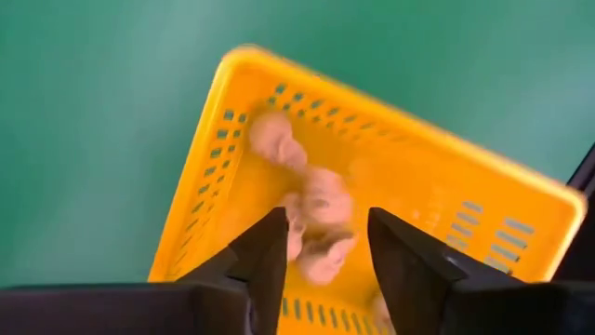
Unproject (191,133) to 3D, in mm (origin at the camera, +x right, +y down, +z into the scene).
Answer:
(-44, -15, 122)

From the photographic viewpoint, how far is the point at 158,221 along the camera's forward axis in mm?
125

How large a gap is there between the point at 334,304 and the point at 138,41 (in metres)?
0.146

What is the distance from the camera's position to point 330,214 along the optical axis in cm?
12.1

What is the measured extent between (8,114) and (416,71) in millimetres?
164

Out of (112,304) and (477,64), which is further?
(477,64)

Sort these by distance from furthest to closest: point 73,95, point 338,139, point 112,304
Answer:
point 338,139 → point 73,95 → point 112,304

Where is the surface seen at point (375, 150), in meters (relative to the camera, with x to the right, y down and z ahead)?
(0.036, -0.009, 0.145)

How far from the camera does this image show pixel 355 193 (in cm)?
14.4

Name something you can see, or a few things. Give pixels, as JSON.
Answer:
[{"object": "yellow tray", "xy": [214, 214]}]

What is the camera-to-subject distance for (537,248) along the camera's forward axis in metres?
0.119

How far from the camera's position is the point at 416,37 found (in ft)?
0.456

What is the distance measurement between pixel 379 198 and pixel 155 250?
0.342 feet

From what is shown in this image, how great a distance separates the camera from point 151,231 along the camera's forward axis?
0.125 m

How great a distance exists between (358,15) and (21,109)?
133 millimetres

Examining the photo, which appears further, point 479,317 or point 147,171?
point 147,171

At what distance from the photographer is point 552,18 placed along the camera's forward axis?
0.157 meters

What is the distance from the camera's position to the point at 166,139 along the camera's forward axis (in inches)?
4.69
